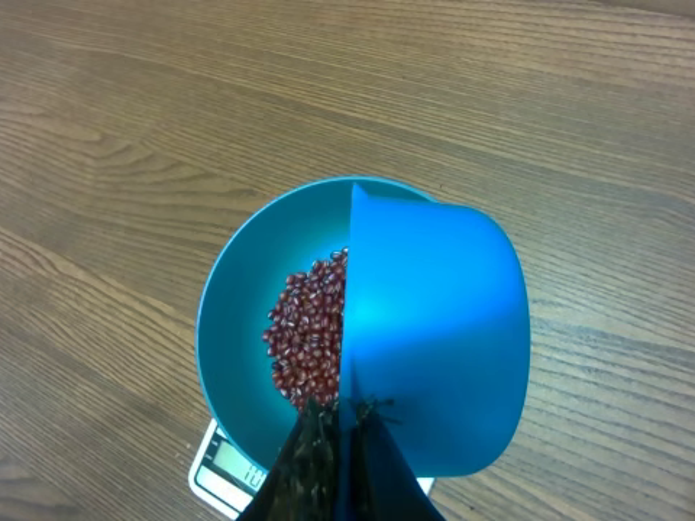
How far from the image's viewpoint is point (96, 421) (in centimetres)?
37.9

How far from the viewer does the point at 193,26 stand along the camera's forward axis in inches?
19.00

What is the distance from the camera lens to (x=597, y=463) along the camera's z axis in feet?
0.96

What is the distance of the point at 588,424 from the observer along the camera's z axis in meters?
0.30

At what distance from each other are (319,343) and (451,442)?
20.0 cm

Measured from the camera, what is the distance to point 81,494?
0.36 metres

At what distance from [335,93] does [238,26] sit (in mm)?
139

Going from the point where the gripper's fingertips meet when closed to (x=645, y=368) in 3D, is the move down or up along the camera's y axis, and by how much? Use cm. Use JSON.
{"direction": "down", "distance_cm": 3.6}

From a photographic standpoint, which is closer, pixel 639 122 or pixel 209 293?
pixel 209 293

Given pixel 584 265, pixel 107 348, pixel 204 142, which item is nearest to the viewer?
pixel 584 265

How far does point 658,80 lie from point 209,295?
36.7 centimetres

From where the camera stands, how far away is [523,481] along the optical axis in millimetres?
300

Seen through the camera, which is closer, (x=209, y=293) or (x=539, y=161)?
(x=209, y=293)

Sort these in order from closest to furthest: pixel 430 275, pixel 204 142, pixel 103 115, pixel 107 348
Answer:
1. pixel 430 275
2. pixel 107 348
3. pixel 204 142
4. pixel 103 115

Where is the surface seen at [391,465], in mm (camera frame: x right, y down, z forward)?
(6, 29, 67)

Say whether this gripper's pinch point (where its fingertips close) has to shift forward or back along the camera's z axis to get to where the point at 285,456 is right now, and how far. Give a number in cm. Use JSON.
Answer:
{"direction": "back", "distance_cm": 2.6}

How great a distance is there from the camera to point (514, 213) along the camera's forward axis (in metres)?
0.35

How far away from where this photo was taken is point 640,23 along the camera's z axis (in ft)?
1.22

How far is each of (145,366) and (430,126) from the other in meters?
0.31

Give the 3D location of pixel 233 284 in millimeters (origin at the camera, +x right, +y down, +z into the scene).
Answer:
(-70, 15, 292)

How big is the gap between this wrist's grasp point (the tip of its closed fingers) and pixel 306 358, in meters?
0.21

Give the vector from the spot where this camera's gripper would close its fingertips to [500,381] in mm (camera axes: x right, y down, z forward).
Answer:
(33, -8, 8)

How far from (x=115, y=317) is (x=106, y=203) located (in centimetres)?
11.2

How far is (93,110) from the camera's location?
0.48 meters

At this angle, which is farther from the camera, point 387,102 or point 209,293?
point 387,102

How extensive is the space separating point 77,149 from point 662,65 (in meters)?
0.53

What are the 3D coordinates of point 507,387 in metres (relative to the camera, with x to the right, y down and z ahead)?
(0.035, 0.028, 0.103)
